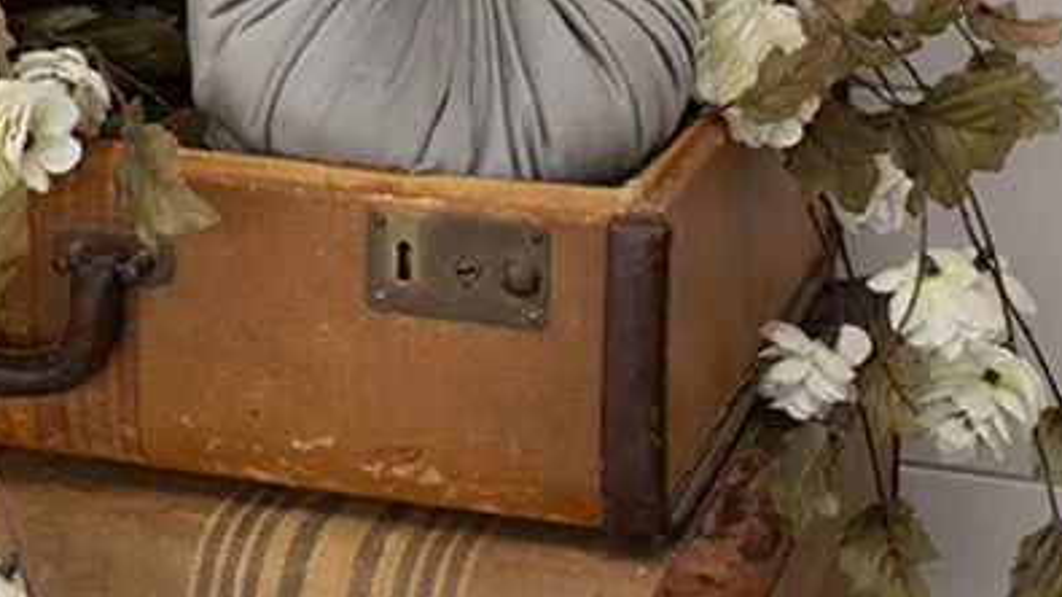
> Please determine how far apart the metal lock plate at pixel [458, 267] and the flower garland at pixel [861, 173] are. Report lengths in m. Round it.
0.2
